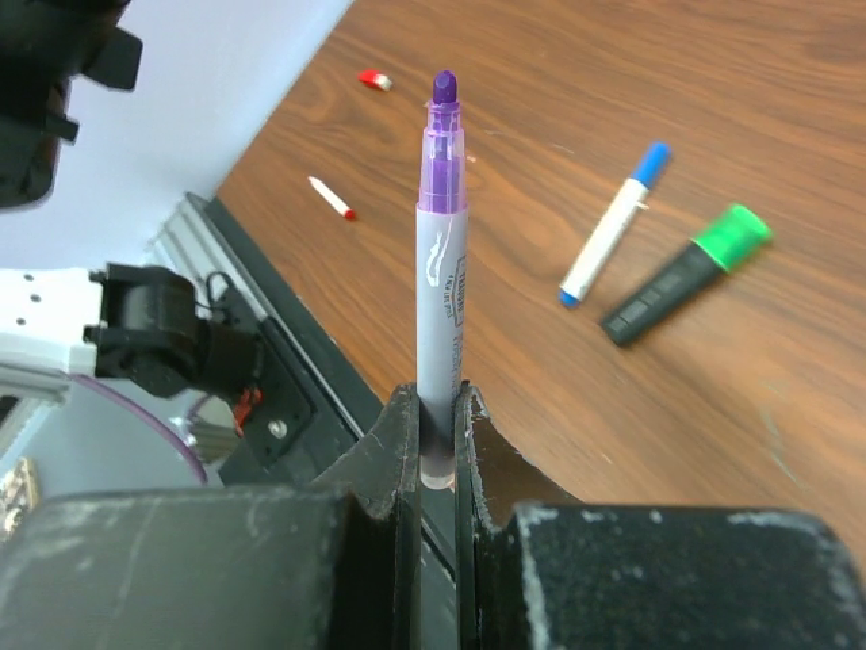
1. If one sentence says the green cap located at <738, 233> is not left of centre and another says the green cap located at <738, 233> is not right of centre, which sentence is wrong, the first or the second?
the second
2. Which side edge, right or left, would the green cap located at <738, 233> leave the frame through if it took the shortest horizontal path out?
right
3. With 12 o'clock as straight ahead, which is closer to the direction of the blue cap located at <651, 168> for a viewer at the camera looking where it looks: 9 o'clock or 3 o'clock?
3 o'clock
